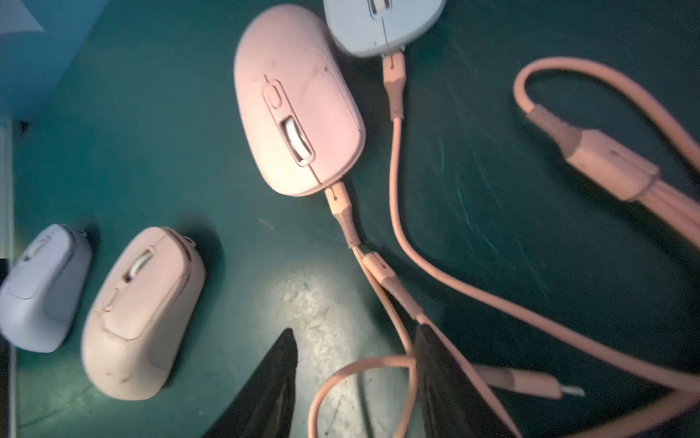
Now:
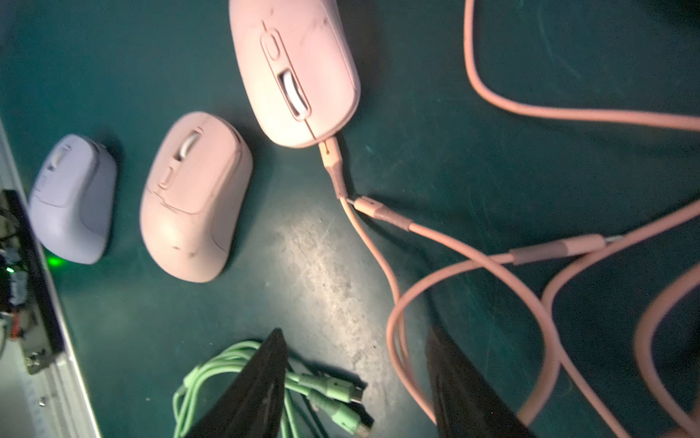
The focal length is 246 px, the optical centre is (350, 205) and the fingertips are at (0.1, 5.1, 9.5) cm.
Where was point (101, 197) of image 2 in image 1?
[70, 288]
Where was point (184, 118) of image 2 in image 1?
[144, 233]
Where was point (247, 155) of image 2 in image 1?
[198, 271]
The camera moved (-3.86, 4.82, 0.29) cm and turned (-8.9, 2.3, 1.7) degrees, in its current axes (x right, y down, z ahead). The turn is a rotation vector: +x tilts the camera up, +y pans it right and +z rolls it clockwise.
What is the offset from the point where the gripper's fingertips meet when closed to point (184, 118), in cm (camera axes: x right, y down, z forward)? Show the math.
In image 1: (144, 233)
Lens distortion: small, but non-square pixels can throw off triangulation
Depth ≈ 15.6 cm
Right of the camera ≈ -10.6 cm
Down from the camera ≈ -5.1 cm
Offset = (right, down, depth) − fingertips = (-10.6, -5.1, 15.6) − (0.1, 5.1, 9.5) = (-10.7, -10.2, 6.1) cm
If I closed now, would that point be between the fingertips? no
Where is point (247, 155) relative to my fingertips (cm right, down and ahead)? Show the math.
In image 1: (198, 271)
Lens distortion: small, but non-square pixels can throw off triangulation
Depth ≈ 15.2 cm
Right of the camera ≈ -6.4 cm
Down from the camera ≈ -2.9 cm
Offset = (right, down, depth) − fingertips = (-6.4, -2.9, 15.2) − (0.1, 5.1, 9.5) = (-6.5, -8.0, 5.7) cm
If I closed now, would that point be between the fingertips? no
